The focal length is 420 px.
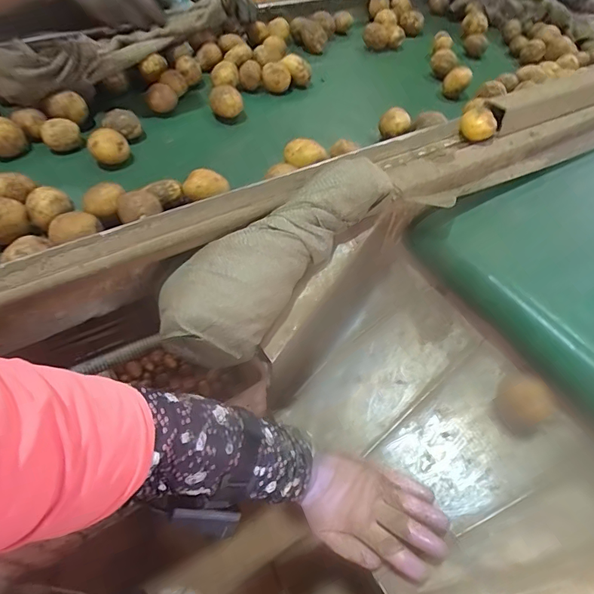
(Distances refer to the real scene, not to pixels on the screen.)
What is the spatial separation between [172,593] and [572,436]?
3.121 ft

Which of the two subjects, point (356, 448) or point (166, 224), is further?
point (356, 448)

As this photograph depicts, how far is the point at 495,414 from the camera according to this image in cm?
48.0

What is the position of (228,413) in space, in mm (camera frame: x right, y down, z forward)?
(-63, 108, 394)

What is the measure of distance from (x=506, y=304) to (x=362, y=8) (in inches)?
34.63

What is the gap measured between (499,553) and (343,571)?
0.682 meters

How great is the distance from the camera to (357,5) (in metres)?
1.002

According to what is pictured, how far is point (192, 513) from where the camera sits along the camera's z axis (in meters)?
0.402

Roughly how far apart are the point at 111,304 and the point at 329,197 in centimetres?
27.8

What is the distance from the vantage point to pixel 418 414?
50.2 cm

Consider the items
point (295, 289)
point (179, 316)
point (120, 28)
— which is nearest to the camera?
point (179, 316)

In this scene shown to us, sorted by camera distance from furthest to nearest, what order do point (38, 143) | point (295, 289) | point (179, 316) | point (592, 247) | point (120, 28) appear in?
point (120, 28), point (38, 143), point (592, 247), point (295, 289), point (179, 316)

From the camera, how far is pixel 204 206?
45.7 centimetres

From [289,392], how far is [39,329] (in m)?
0.299

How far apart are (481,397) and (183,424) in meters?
0.345

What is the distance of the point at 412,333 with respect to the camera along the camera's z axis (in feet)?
1.796

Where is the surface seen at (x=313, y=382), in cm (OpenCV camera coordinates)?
(2.2, 11.1, 55.0)

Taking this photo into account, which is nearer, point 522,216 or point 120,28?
point 522,216

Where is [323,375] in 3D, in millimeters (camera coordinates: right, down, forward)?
(35, 103, 552)

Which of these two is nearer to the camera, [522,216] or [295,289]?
[295,289]

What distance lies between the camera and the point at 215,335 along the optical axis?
41.2cm

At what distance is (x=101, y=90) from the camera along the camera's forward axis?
2.195 feet

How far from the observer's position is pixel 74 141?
22.91 inches
